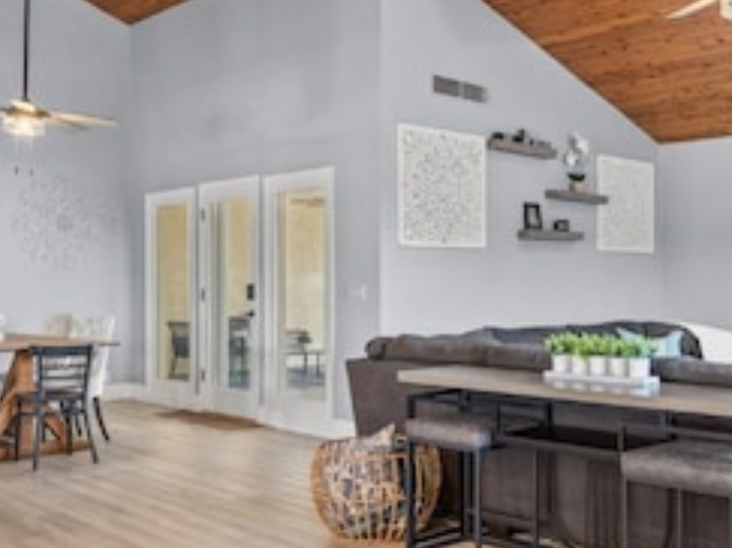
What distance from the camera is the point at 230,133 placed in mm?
8496

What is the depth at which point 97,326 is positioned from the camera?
768 centimetres

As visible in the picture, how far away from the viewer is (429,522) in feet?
14.5

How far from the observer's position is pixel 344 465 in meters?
4.35

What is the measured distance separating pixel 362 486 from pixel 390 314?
2700 mm

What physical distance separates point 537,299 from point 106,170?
4480mm

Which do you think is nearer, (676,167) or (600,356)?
(600,356)

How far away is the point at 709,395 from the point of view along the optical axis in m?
3.15

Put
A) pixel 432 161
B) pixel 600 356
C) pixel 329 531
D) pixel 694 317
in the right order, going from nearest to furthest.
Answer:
pixel 600 356 < pixel 329 531 < pixel 432 161 < pixel 694 317

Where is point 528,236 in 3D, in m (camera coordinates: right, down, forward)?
(1.40, -0.32, 7.81)

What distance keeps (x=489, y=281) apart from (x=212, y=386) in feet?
9.10

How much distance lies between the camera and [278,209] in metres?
7.95

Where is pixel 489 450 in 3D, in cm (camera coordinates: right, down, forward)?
(55, 77, 405)

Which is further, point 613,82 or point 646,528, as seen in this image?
point 613,82

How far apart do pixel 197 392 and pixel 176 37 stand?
328 centimetres

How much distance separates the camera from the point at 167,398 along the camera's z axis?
9.39 m

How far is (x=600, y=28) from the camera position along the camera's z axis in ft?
24.4

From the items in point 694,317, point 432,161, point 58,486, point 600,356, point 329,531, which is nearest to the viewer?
point 600,356

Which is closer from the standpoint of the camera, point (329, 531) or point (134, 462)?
point (329, 531)

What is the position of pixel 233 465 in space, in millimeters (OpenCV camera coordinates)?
(-796, 1233, 6300)

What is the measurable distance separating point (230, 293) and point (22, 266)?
2043 mm

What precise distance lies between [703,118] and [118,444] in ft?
18.6

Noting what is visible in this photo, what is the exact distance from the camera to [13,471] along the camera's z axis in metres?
6.34
